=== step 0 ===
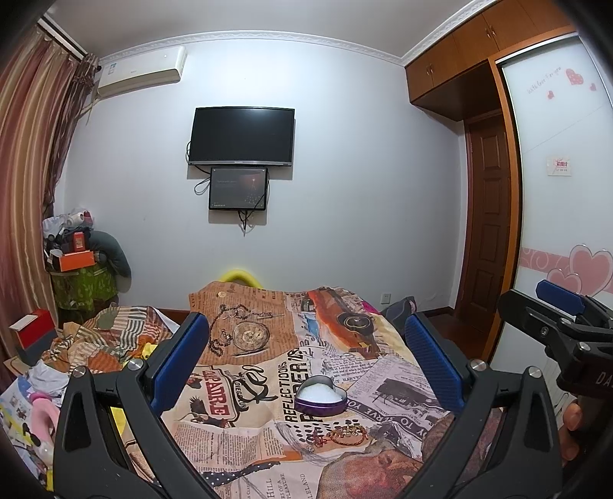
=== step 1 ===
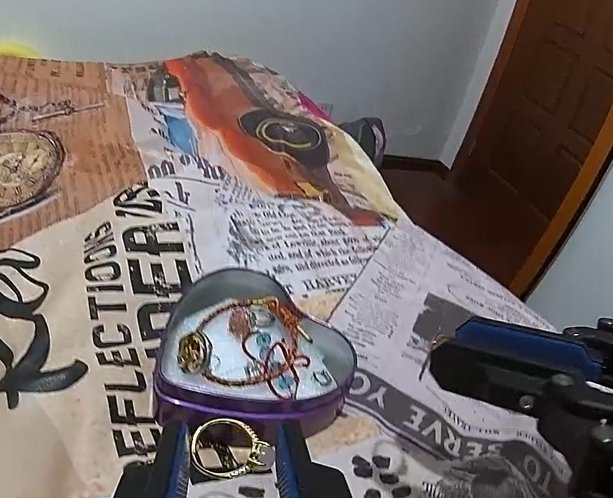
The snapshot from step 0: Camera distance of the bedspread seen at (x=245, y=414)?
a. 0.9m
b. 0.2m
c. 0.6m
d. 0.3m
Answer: d
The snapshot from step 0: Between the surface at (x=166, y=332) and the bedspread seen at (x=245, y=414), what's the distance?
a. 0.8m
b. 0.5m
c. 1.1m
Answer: a
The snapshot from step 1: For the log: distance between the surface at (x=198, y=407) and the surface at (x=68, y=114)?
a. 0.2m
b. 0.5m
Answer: b
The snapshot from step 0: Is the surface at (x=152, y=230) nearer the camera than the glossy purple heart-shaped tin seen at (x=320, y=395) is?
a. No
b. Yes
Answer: a
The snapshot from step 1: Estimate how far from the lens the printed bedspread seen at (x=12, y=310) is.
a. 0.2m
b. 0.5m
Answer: a
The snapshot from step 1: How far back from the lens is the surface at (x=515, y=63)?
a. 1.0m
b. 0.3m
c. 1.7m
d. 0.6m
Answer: c
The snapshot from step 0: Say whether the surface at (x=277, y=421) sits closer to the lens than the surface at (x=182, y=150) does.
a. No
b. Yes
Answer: b
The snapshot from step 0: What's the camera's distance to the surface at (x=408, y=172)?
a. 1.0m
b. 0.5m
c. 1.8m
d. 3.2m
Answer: c
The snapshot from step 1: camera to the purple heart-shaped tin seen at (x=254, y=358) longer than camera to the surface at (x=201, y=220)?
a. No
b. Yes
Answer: a
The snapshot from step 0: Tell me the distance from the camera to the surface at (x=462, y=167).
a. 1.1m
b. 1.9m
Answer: b
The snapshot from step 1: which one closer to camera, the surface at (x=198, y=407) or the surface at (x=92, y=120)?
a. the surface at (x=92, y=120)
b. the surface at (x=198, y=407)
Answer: b
